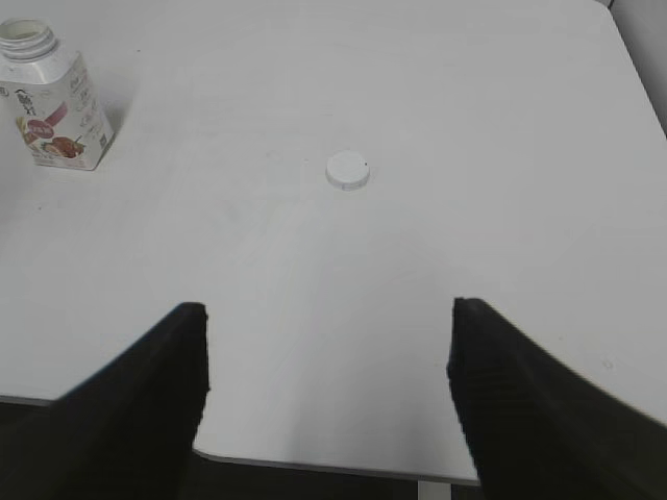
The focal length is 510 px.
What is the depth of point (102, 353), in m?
0.36
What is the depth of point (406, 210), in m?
0.44
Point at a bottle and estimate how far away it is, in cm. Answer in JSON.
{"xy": [51, 98], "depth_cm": 40.1}
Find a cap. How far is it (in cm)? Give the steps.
Position in the image: (347, 170)
Opposite edges: (325, 170), (369, 170)
Span in pixels = 369 - 325 = 44 px
True span: about 4.0 cm
Depth = focal length * true span / span in pixels = 510 * 4.0 / 44 = 46.4 cm
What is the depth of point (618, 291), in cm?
40.2
